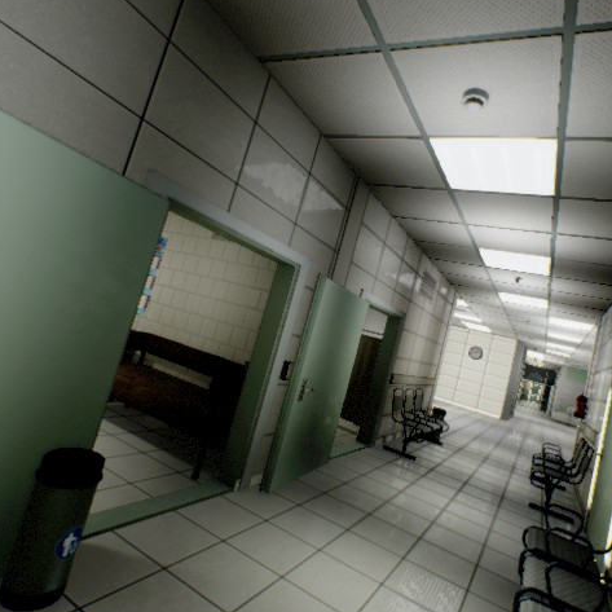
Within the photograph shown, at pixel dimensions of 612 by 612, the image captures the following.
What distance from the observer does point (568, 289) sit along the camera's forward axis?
654 centimetres

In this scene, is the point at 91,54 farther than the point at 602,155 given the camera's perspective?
No

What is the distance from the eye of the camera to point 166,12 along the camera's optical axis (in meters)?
2.34

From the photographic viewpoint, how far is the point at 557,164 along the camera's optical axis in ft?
10.1

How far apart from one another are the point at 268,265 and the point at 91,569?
10.8 ft

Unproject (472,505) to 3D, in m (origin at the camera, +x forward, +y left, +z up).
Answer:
(4.91, -2.03, -2.40)

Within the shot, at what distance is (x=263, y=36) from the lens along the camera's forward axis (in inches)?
105

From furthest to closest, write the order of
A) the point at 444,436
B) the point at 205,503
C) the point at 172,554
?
the point at 444,436, the point at 205,503, the point at 172,554

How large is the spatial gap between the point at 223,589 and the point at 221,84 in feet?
10.1

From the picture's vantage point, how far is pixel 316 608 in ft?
8.06

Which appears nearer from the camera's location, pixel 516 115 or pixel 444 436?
pixel 516 115

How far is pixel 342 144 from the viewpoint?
3.83 meters

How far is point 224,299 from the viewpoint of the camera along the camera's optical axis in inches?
206

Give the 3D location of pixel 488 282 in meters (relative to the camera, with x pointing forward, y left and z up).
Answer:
(7.73, -3.57, 0.46)

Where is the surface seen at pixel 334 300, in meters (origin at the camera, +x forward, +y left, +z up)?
(4.19, -0.31, 0.06)

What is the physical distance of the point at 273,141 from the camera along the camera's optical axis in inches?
129

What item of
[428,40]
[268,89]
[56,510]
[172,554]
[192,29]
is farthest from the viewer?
[268,89]

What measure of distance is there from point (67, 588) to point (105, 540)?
0.45m

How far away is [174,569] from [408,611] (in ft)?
4.77

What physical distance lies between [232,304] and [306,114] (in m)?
2.48

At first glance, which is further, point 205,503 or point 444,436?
point 444,436

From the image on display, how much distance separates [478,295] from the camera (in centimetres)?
932

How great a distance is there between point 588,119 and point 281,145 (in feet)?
7.22
